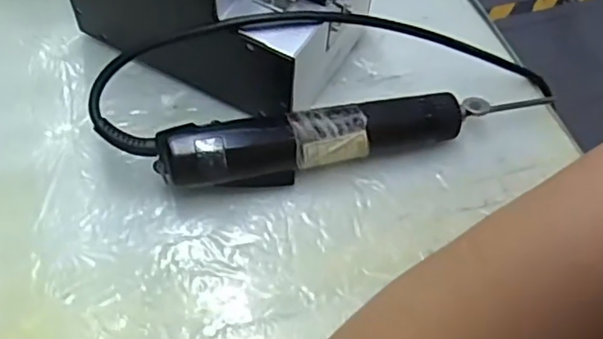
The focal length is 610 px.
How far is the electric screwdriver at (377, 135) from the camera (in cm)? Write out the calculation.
Edges: (156, 155), (549, 102)
Actual size parallel to the image plane: about 26.6 cm
Apparent size = sqrt((549 - 156)^2 + (155 - 102)^2) = 397 px
Depth = focal length * actual size / apparent size = 610 * 26.6 / 397 = 40.9 cm
